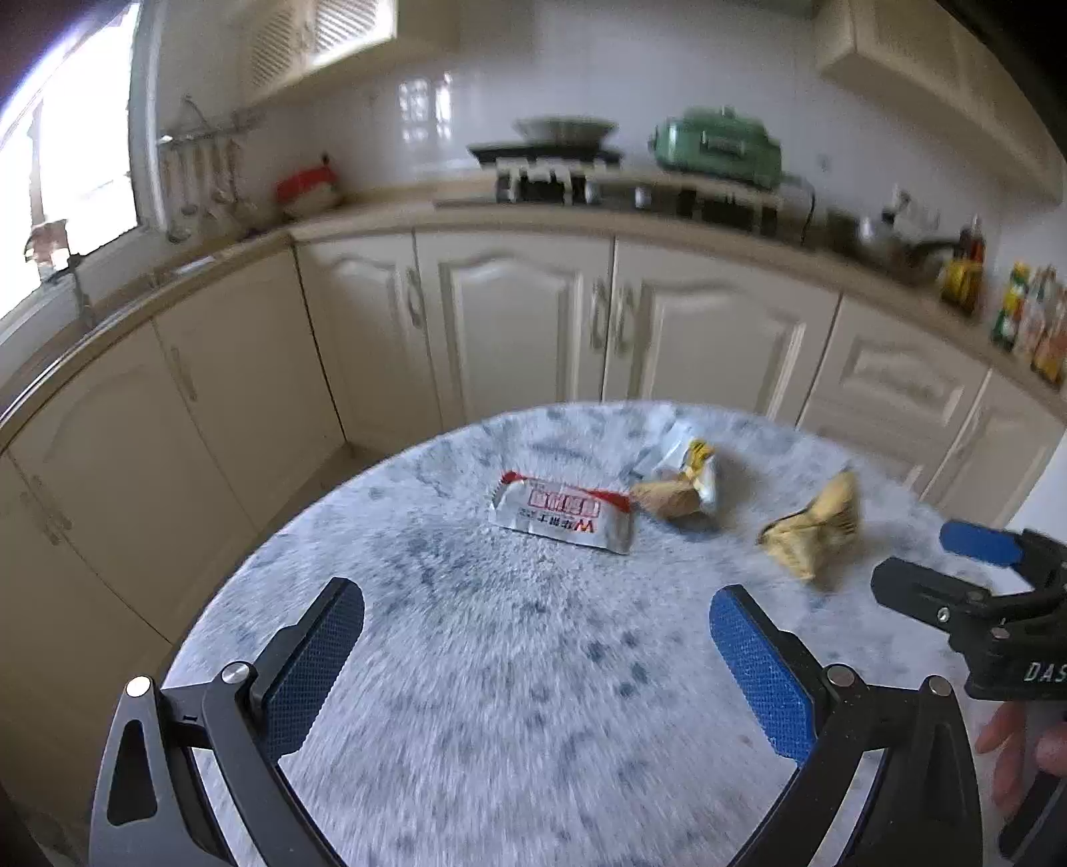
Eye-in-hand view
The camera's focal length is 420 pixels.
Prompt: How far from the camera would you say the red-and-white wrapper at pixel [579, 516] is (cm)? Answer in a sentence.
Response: In camera coordinates, the red-and-white wrapper at pixel [579, 516] has a depth of 25.1 centimetres.

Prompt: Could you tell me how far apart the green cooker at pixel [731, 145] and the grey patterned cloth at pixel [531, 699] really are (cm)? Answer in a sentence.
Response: The green cooker at pixel [731, 145] and the grey patterned cloth at pixel [531, 699] are 86.1 centimetres apart.

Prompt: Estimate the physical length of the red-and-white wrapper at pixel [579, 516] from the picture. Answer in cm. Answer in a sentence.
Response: The maximum extent of the red-and-white wrapper at pixel [579, 516] is roughly 8.7 centimetres.

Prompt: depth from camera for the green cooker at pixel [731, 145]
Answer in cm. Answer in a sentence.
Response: Relative to the camera, the green cooker at pixel [731, 145] sits at a depth of 54.4 centimetres.

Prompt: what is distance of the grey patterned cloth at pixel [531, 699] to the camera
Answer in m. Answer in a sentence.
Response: The camera sees the grey patterned cloth at pixel [531, 699] at a depth of 0.167 metres.

